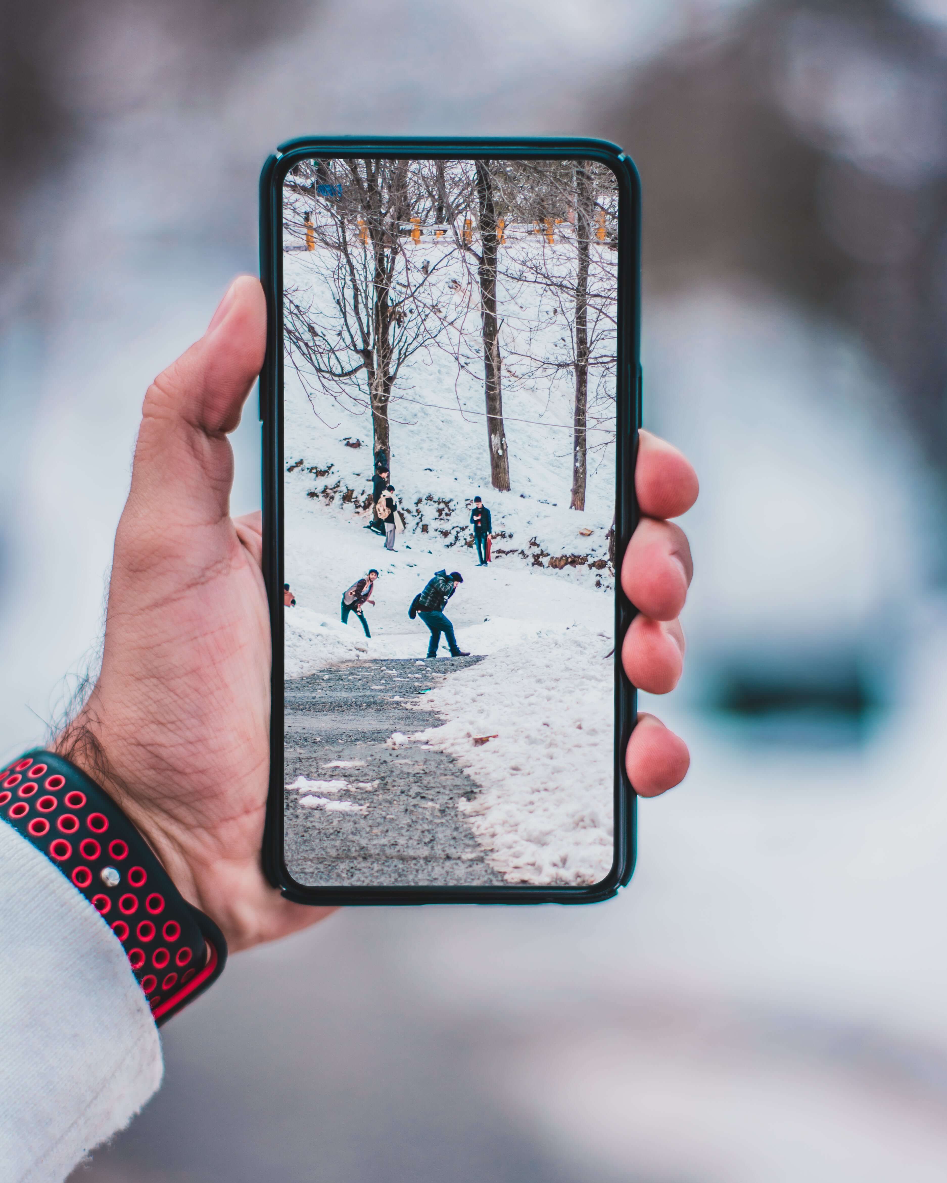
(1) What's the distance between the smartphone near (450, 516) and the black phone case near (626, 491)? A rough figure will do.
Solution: roughly 0.04 m
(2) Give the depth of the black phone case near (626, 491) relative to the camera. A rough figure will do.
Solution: Approximately 0.20 m.
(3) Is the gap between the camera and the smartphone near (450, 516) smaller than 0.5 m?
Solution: Yes
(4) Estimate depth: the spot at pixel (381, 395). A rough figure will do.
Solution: The depth is 0.19 m.
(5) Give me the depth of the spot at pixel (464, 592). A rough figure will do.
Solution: I'd estimate 0.20 m.
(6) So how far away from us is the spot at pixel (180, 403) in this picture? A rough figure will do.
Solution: It's 0.20 m away.
